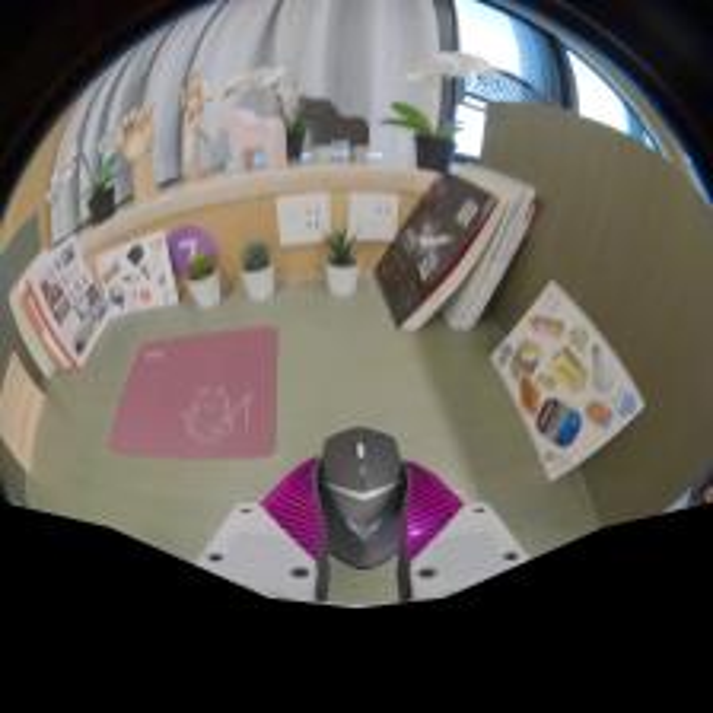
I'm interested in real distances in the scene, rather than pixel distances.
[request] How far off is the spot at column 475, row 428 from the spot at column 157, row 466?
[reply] The spot at column 157, row 466 and the spot at column 475, row 428 are 38.8 cm apart.
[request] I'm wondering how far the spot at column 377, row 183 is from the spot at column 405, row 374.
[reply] The 3D distance between the spot at column 405, row 374 and the spot at column 377, row 183 comes to 32.1 cm.
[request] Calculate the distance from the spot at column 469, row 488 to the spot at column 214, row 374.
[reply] The estimated distance from the spot at column 214, row 374 to the spot at column 469, row 488 is 34.7 cm.
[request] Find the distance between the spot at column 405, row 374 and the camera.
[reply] The spot at column 405, row 374 is at a depth of 36.2 cm.
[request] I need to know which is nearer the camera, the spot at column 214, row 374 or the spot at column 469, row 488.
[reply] Of the spot at column 214, row 374 and the spot at column 469, row 488, nearest the camera position is the spot at column 469, row 488.
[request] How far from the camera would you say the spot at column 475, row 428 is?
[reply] The spot at column 475, row 428 has a depth from the camera of 30.6 cm.
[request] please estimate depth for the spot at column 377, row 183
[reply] The spot at column 377, row 183 is at a depth of 40.6 cm.
